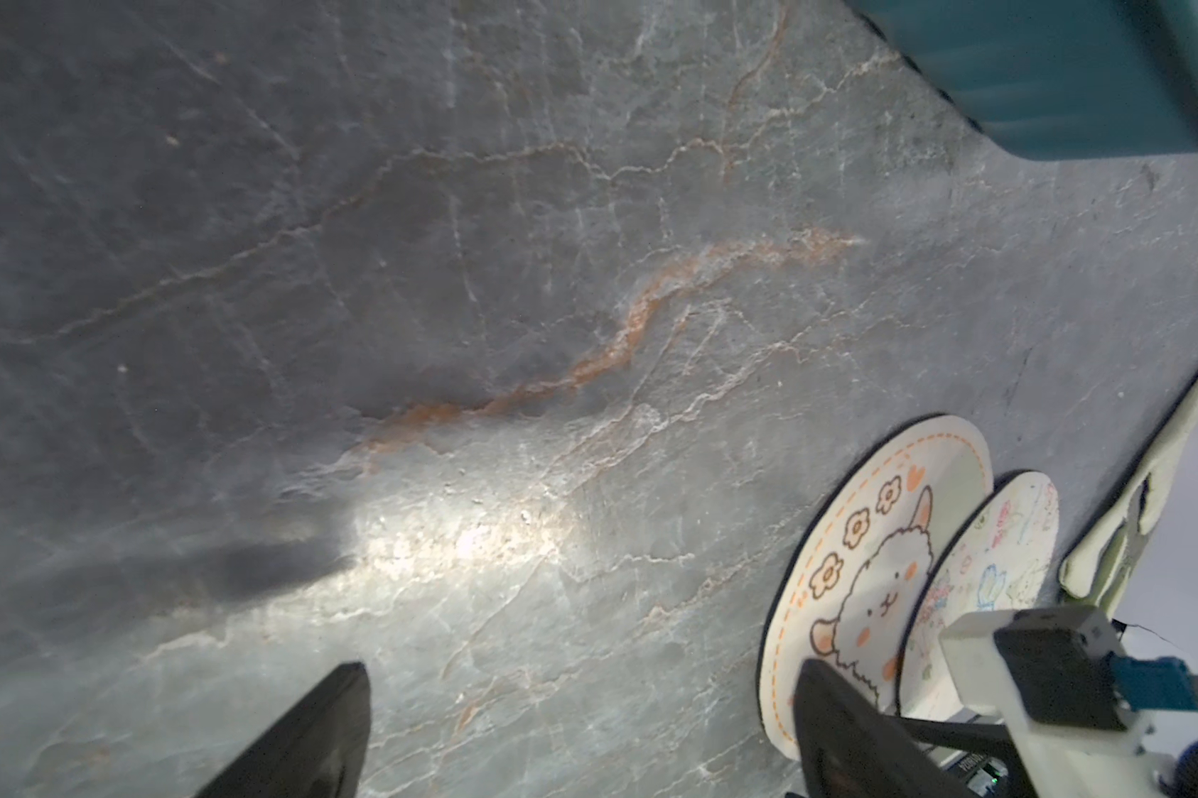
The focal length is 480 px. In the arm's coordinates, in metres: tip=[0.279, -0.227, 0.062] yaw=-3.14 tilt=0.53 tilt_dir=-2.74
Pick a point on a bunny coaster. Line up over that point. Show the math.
Bunny coaster: at (993, 569)
Spot straight below the gripper: (488, 571)
Error right in the image ≈ 0.315 m
Error up in the image ≈ -0.087 m
Image right, in the arm's axes = (cos(yaw), sin(yaw)) = (cos(-3.14), sin(-3.14)) = (-1.000, -0.002)
Image up, in the arm's axes = (-sin(yaw), cos(yaw)) = (0.002, -1.000)
Move = error right × image right + error up × image up = 0.315 × (-1.000, -0.002) + (-0.087) × (0.002, -1.000) = (-0.315, 0.086) m
Target = tip + move = (0.279, -0.227) + (-0.315, 0.086) = (-0.036, -0.141) m
Length of the move = √((-0.315)² + 0.086²) = 0.327 m
Lined up already (within 0.02 m)? 0.327 ≥ 0.02, so no
